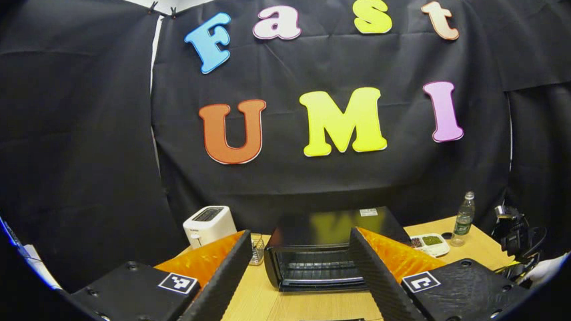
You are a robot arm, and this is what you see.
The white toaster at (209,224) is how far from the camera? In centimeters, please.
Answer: About 61.8 cm.
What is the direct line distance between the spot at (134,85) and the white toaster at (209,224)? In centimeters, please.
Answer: About 74.3 cm.
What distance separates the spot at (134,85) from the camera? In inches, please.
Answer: About 28.4 in.
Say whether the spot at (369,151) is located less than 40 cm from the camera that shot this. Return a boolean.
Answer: False
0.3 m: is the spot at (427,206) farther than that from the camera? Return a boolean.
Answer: True
